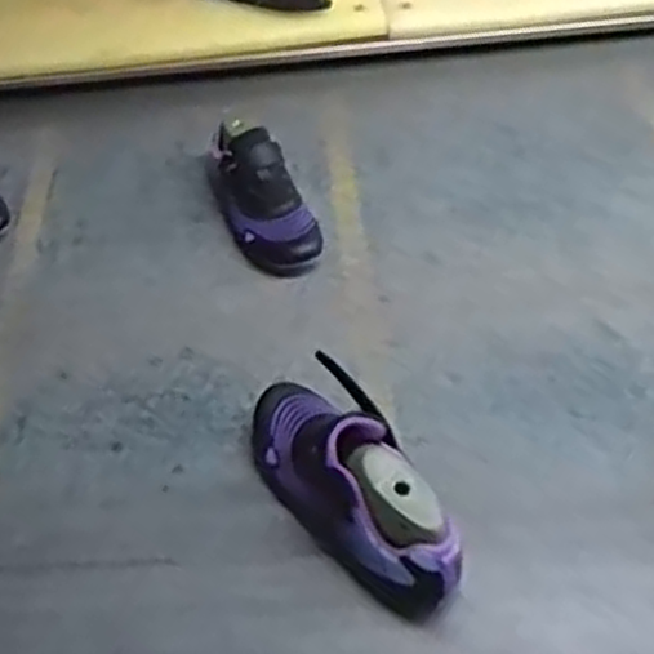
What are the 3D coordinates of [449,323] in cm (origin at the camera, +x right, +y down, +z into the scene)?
(10.9, -0.7, 90.8)

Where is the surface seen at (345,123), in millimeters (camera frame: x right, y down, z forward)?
(21, -235, 1092)

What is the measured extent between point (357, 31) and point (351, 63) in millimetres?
41

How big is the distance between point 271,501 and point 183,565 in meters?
0.088

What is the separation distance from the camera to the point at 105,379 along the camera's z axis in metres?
0.859

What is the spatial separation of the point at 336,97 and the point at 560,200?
28.4cm

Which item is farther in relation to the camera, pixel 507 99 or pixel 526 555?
pixel 507 99

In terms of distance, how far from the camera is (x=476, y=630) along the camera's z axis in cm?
72.5

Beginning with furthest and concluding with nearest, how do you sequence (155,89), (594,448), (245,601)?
(155,89)
(594,448)
(245,601)

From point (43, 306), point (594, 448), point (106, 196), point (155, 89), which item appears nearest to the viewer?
point (594, 448)

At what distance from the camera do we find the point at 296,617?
0.729 metres

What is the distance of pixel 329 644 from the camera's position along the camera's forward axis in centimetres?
72.0

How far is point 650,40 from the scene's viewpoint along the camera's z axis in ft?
3.900

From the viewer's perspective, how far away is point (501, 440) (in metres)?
0.823

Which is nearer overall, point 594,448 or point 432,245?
point 594,448

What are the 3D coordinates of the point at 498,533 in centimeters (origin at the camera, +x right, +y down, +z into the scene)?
(12.2, 14.7, 76.7)

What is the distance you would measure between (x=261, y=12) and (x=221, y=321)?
485 mm

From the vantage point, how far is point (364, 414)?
2.375 ft

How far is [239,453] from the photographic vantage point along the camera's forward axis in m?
0.814

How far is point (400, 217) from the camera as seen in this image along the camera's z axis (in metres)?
0.996

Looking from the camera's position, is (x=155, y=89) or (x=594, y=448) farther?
(x=155, y=89)

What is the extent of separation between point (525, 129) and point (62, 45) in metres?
0.587

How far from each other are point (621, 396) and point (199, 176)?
46.9 cm
